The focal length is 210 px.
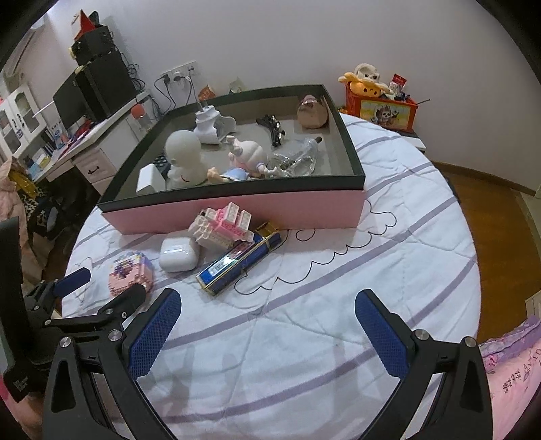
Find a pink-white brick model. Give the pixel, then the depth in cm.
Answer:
(223, 227), 15.0 cm

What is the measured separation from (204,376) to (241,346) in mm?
40

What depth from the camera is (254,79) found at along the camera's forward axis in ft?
2.93

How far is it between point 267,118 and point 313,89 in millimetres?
89

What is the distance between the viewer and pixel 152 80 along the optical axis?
86.8 centimetres

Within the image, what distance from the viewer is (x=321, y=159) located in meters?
0.23

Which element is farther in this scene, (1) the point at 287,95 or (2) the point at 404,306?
(1) the point at 287,95

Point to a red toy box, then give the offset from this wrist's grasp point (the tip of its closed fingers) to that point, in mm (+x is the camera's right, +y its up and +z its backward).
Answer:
(382,108), offset (515, 585, -576)

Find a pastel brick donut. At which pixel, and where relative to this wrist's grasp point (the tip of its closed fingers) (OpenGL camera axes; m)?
(130, 276), offset (-0.129, -0.005, -0.034)

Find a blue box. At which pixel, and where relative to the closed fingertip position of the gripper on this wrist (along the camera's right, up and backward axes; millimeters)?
[240,262], offset (-22, 12, -36)

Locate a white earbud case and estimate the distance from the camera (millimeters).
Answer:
[179,254], 176 millimeters

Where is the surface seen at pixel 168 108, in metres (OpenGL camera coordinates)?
(-0.615, 0.771, -1.036)

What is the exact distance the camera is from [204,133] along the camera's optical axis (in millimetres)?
278

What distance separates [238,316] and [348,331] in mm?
84

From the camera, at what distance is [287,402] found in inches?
4.22

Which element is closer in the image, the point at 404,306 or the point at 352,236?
the point at 404,306

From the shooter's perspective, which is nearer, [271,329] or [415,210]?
[271,329]

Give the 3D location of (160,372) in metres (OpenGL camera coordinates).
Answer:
(-0.089, -0.117, -0.129)

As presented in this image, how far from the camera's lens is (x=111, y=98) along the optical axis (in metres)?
0.70

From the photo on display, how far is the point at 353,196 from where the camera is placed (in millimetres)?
148

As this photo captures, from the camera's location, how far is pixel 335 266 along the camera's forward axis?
0.16 m

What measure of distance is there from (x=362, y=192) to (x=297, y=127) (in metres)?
0.19
